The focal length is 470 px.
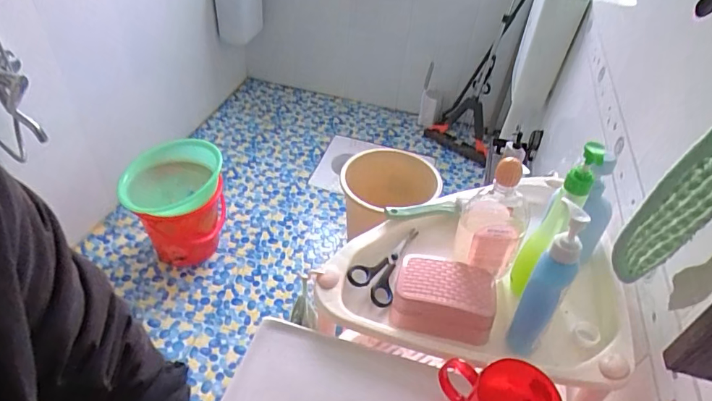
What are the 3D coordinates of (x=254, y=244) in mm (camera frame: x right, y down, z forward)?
(-401, 173, 1835)

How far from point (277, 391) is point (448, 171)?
71.09 inches

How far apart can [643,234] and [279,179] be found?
189.3cm

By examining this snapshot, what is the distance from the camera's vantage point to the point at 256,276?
1.721m

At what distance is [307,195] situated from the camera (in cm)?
201.7

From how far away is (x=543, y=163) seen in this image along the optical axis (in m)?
1.619

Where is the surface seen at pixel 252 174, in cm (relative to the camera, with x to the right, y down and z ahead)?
(-47.0, -12.0, 210.9)

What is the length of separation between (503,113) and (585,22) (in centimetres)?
84.0

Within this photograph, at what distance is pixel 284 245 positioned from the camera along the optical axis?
185.1 centimetres

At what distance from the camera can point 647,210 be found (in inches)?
9.79

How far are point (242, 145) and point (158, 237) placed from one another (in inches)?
29.73

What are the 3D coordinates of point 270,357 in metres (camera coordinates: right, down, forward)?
(-0.103, 0.192, 0.567)

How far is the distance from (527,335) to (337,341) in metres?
0.233

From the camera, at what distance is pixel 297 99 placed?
8.405 ft

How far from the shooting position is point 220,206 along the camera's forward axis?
186.6cm

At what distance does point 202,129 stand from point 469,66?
1.412 meters

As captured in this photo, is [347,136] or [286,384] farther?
[347,136]

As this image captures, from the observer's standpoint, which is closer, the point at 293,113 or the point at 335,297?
the point at 335,297

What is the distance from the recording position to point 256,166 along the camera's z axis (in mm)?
2144

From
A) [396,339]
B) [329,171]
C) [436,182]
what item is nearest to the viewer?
[396,339]

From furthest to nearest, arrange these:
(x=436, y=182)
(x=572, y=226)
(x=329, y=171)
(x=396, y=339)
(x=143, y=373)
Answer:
(x=329, y=171)
(x=436, y=182)
(x=396, y=339)
(x=572, y=226)
(x=143, y=373)

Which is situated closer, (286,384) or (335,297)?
(286,384)

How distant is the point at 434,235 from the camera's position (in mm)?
751
